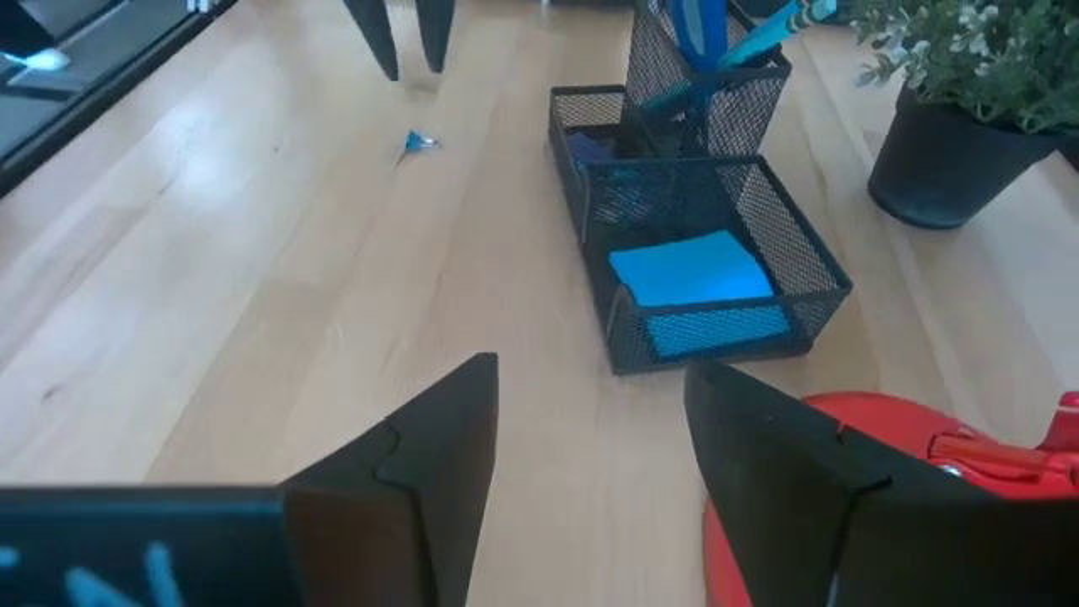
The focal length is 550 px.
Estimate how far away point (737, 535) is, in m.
0.086
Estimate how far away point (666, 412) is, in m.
0.262
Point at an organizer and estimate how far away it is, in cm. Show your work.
Location: (649, 199)
Edge pixels: (582, 247), (785, 192)
Size in pixels = √((785 - 582)² + (247 - 192)²) = 210 px
Physical size ≈ 11.5 cm
Depth = focal length × physical size / size in pixels = 550 × 11.5 / 210 = 30.1 cm
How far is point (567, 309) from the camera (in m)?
0.300
